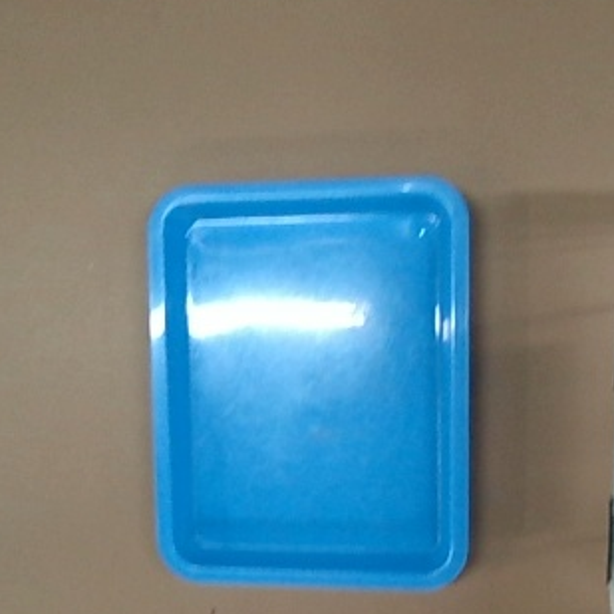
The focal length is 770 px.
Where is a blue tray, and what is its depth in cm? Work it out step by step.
Position in the image: (308, 307)
Opposite edges: (308, 181), (308, 585)
Span in pixels = 585 - 181 = 404 px
Physical span: about 33.1 cm
Depth = focal length * physical span / span in pixels = 770 * 33.1 / 404 = 63.1 cm
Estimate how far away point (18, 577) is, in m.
0.71
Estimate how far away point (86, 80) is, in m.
0.66
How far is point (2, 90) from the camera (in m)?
0.67
